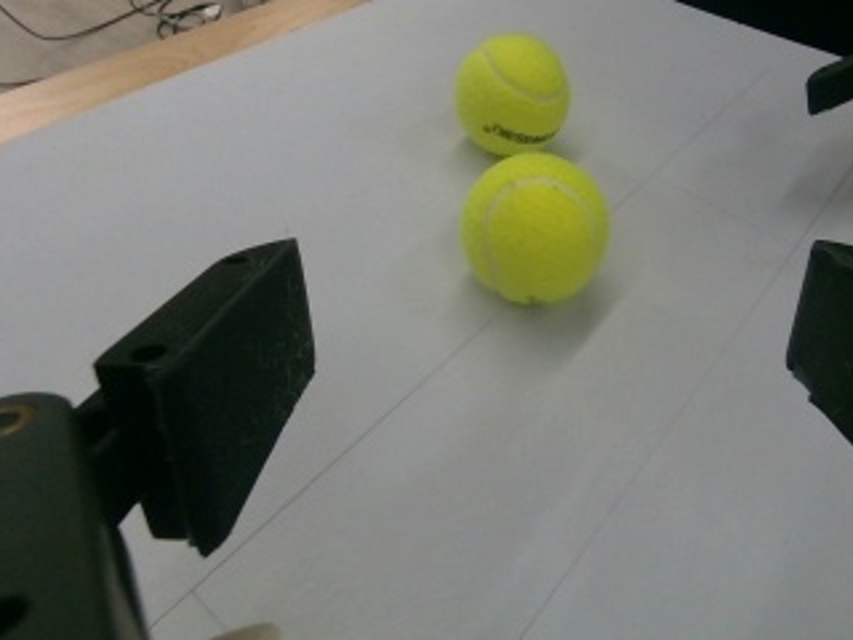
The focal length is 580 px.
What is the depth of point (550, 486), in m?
0.215
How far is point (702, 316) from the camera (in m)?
0.277
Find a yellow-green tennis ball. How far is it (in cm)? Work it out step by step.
Position in the image: (513, 84)
Edges: (457, 94), (569, 94)
Size in the image = 569 - 457 = 112 px
True size ≈ 6.2 cm
Distance from the camera = focal length · true size / size in the image = 580 · 6.2 / 112 = 32.1 cm
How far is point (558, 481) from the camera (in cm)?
21.6
